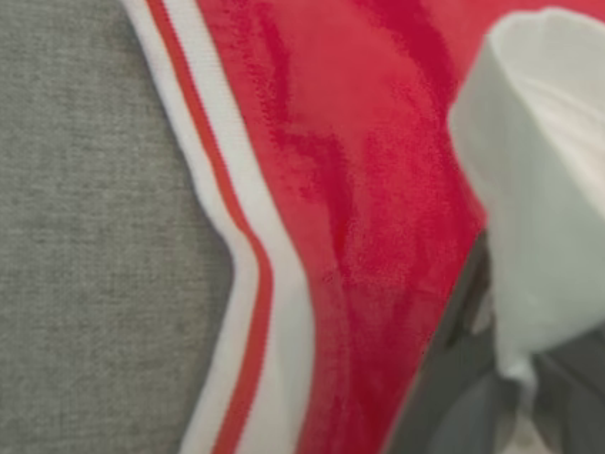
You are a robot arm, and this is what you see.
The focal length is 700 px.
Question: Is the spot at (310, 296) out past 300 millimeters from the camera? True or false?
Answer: False.

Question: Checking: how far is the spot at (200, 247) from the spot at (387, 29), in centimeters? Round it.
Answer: Approx. 8 centimeters.

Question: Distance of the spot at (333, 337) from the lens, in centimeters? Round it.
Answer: Approx. 15 centimeters.

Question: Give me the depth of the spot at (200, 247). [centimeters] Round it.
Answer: Approx. 15 centimeters.

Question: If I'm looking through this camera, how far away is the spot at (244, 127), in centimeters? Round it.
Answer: Approx. 16 centimeters.

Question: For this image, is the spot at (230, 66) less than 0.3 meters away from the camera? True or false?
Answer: True.

